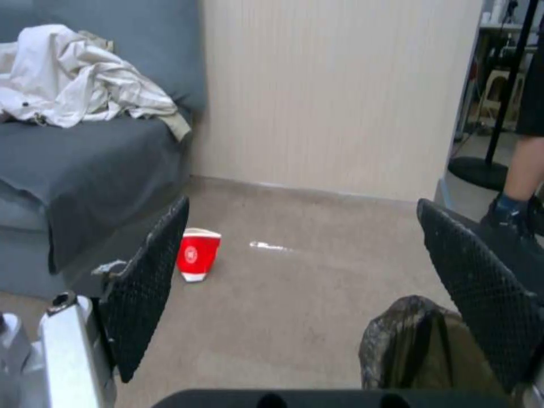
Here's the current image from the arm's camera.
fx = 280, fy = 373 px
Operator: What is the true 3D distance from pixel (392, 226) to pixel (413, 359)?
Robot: I get 30.8 inches.
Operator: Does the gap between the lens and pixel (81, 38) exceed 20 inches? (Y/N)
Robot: Y.
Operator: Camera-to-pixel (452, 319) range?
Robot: It's about 14.6 inches away.
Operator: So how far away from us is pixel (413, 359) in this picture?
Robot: Roughly 15.5 inches from the viewpoint.
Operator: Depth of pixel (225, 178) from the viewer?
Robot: Roughly 52.2 inches.
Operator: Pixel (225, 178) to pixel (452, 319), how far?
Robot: My estimate is 42.6 inches.
